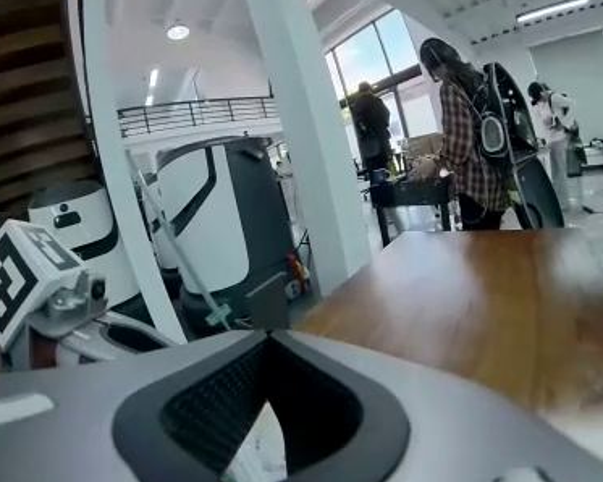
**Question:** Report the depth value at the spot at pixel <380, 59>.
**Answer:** 544.1 centimetres

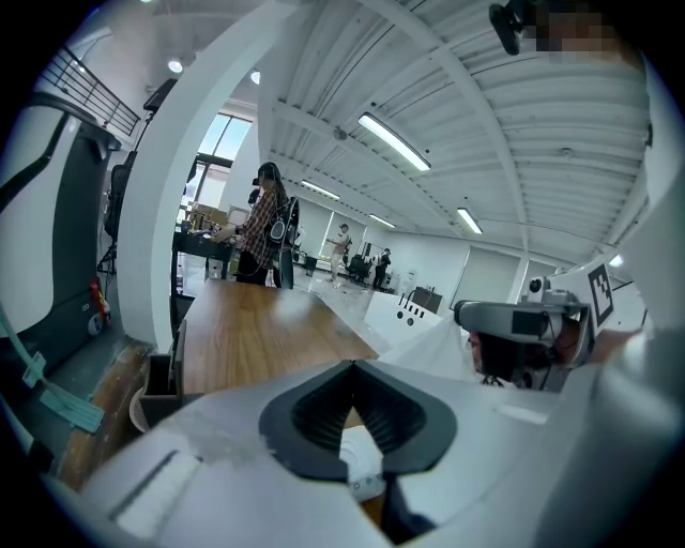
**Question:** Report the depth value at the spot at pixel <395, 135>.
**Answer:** 150.6 centimetres

